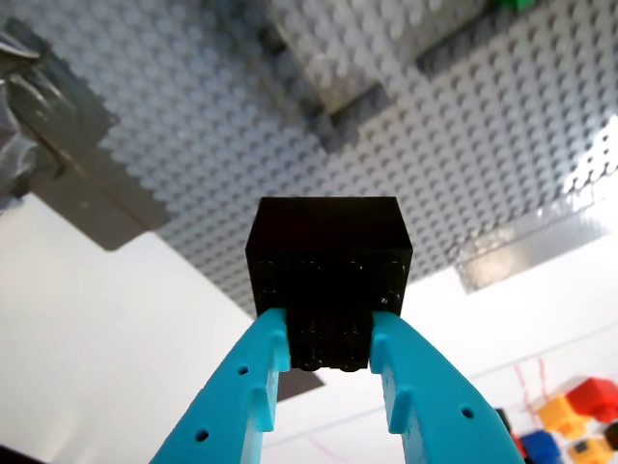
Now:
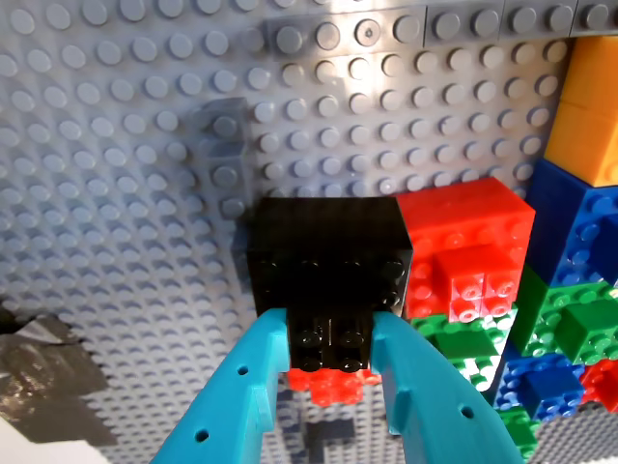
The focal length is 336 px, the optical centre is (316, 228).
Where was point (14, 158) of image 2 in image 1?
out of view
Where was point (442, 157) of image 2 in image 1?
out of view
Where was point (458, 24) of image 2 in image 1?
out of view
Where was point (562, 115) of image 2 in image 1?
out of view
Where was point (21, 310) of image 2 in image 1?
out of view
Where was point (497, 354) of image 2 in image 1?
out of view
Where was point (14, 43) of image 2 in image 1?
out of view
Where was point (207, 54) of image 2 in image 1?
out of view
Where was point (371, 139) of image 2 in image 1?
out of view
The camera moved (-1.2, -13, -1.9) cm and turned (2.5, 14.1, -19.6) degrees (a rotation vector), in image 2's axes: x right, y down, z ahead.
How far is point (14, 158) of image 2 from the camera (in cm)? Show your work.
In image 1: out of view, so can't triangulate
Depth by eye ≈ 8.1 cm
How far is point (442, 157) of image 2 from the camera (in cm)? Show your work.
In image 1: out of view, so can't triangulate
Depth by eye ≈ 8.8 cm
